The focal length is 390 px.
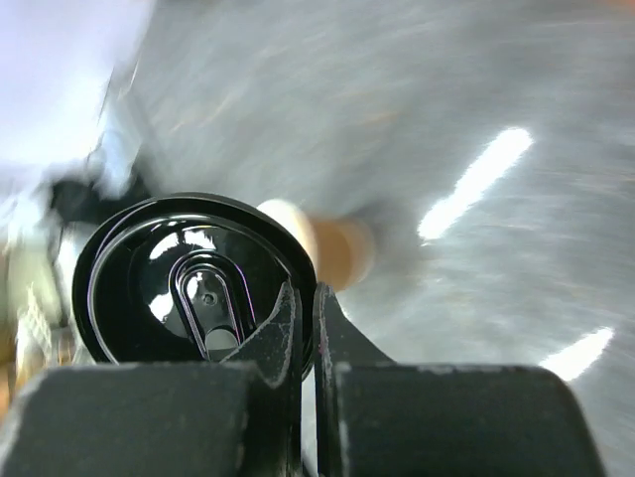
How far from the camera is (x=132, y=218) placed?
5.70 inches

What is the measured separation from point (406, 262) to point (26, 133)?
802 millimetres

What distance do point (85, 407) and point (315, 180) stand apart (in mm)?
369

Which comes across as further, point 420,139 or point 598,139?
point 420,139

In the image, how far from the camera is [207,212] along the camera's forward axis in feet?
0.470

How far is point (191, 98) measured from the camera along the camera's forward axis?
0.552 meters

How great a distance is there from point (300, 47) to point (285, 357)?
388 millimetres

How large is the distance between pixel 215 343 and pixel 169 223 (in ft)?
0.164

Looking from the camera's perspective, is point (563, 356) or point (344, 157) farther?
point (344, 157)

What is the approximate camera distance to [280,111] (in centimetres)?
42.3

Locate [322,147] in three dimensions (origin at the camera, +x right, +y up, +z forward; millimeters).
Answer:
(7, 90, 383)

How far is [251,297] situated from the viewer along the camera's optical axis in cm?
14.9

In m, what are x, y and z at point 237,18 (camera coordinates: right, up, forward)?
(-0.095, 0.269, 0.469)

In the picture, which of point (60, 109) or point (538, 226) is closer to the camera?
point (538, 226)

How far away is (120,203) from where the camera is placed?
0.561 metres

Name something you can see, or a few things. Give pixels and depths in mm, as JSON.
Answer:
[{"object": "black lid", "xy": [188, 288], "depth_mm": 150}]

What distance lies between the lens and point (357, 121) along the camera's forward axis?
1.155ft

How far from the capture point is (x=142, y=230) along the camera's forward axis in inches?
5.76
